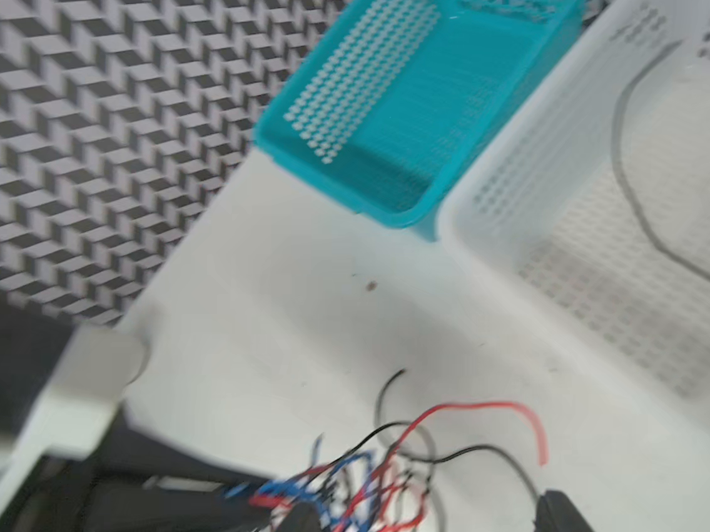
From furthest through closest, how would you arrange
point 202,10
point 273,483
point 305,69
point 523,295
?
1. point 202,10
2. point 305,69
3. point 523,295
4. point 273,483

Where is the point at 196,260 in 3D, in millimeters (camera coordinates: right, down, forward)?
(-224, -4, 630)

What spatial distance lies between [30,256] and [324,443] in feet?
1.588

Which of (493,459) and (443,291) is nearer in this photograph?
(493,459)

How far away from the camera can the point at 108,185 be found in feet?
2.094

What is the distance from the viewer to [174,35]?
607 millimetres

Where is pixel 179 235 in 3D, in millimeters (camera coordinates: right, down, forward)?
(-286, -44, 735)

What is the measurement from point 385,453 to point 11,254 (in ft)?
1.813

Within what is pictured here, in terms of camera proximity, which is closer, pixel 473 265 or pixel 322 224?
pixel 473 265

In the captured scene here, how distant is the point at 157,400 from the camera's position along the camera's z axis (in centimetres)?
54.8

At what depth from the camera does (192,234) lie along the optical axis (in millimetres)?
658

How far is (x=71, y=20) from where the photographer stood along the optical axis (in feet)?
1.760

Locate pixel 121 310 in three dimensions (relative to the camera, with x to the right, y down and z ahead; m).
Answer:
(-0.376, 0.071, 0.724)

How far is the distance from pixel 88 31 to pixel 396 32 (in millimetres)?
379

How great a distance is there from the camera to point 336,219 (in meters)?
0.550

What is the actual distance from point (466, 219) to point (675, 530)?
255 mm

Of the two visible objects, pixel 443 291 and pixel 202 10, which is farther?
pixel 202 10

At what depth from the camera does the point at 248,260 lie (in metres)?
0.588

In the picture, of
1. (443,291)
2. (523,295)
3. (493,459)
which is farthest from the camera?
(443,291)

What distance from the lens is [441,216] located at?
1.125 ft

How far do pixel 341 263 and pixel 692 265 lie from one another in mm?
353

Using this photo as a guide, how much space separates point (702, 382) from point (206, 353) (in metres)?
0.516

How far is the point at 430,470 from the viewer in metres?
0.358
